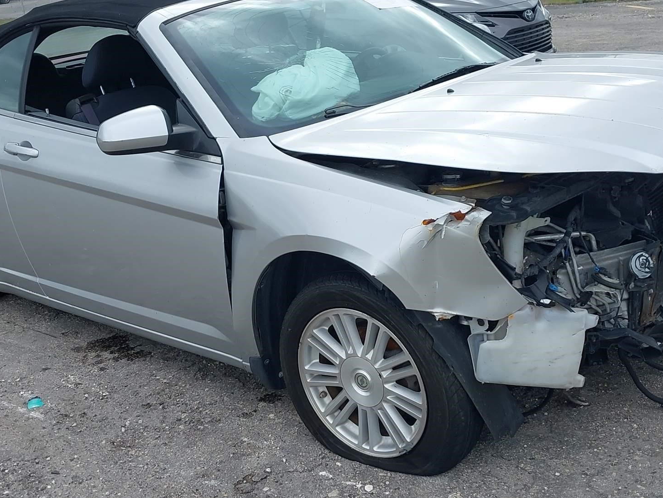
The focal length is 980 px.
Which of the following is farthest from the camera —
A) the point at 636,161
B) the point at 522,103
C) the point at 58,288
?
the point at 58,288

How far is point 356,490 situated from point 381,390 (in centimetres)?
37

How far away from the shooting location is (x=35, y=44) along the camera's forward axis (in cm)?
483

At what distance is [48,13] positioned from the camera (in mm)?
4729

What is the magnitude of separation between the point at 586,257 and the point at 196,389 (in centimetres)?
192

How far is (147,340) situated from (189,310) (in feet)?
3.67

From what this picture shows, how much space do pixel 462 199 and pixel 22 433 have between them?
7.27 feet

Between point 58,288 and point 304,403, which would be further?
point 58,288

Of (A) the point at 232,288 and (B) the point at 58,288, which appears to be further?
(B) the point at 58,288

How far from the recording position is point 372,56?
4.27 metres

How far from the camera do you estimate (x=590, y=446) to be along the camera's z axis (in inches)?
139

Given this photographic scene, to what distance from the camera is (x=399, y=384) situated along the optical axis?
339 cm

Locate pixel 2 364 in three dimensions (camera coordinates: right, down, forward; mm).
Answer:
(-1616, 569, 4892)

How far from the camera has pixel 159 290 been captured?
13.4ft

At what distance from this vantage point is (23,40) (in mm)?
4884

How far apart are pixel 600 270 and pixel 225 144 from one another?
1442 mm

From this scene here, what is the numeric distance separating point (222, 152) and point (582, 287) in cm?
140

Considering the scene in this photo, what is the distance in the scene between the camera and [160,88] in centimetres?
456

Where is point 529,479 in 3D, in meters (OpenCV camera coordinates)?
(0.69, 0.80, 3.38)

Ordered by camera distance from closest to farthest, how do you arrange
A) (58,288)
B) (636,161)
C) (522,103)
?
(636,161) < (522,103) < (58,288)

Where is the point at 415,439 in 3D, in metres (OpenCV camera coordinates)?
(0.29, 0.66, 3.39)

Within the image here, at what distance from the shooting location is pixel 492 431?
10.7 ft
